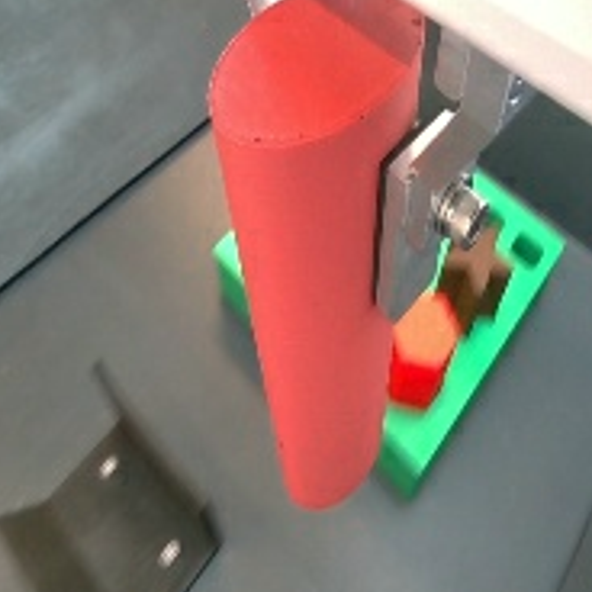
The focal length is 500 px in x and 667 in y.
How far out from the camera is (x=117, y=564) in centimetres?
37.3

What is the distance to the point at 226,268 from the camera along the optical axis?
1.472 feet

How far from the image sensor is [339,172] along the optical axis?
0.109 m

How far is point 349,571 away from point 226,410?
0.144 m

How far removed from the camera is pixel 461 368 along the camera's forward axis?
15.58 inches

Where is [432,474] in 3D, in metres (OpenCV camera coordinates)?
(0.114, 0.112, 0.408)

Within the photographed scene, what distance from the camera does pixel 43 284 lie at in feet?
1.630

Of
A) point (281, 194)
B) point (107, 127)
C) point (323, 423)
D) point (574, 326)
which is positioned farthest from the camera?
point (107, 127)

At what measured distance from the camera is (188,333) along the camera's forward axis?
472mm

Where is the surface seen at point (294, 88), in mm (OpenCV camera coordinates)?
(0, -33, 110)

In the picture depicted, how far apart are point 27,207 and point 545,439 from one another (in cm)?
50.8

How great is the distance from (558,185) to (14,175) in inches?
21.37

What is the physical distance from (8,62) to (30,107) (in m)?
0.034

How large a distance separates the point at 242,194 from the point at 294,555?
0.313 m

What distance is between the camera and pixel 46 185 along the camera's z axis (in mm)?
510

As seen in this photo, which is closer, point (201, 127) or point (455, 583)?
point (455, 583)

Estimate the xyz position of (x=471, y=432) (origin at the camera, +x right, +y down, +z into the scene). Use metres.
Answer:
(0.153, 0.089, 0.424)

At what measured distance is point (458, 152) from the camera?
10.6cm

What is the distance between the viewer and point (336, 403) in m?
0.158

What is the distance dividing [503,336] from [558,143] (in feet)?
0.637

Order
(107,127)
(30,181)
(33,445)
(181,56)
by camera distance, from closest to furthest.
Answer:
1. (33,445)
2. (30,181)
3. (107,127)
4. (181,56)

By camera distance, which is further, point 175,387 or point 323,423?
point 175,387

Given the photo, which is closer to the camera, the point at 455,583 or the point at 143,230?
the point at 455,583
